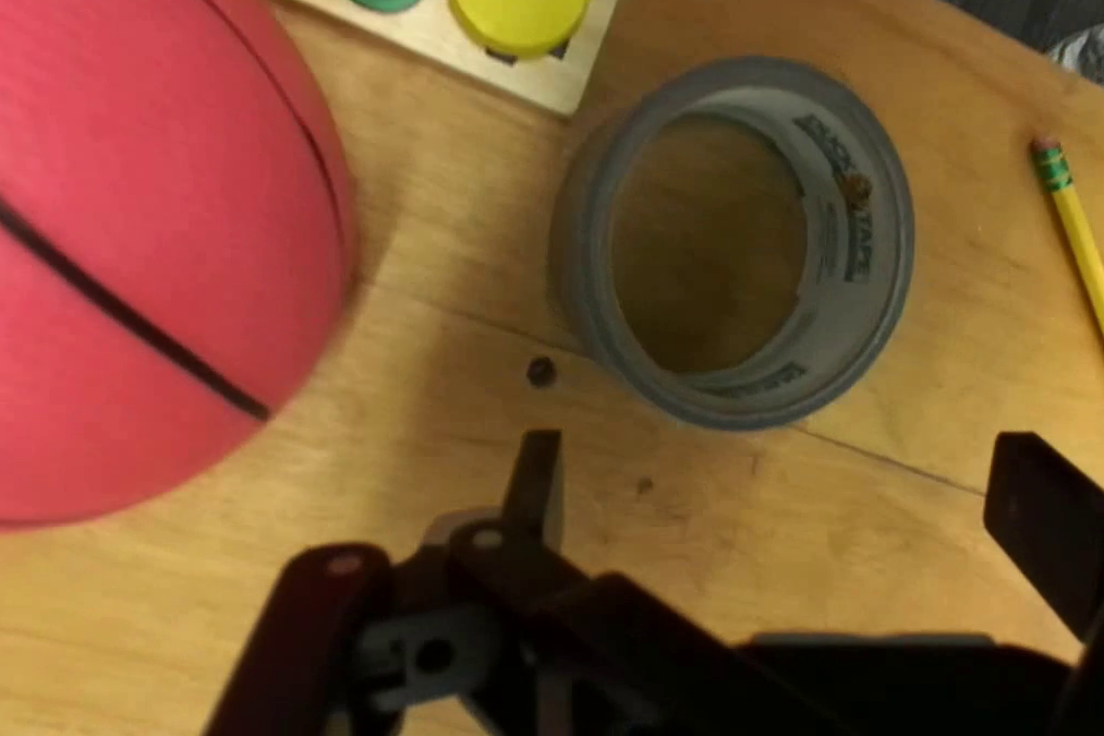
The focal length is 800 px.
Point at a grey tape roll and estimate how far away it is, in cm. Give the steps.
Position in the image: (757, 91)
Edge pixels: (588, 349), (892, 146)
Size in pixels = √((892 − 588)² + (349 − 146)²) = 366 px
Real size ≈ 9.3 cm
Depth = focal length × real size / size in pixels = 800 × 9.3 / 366 = 20.3 cm
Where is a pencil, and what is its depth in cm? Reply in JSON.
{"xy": [1053, 167], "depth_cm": 26.4}
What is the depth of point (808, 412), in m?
0.21
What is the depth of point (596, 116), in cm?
23.2
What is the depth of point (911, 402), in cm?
27.1
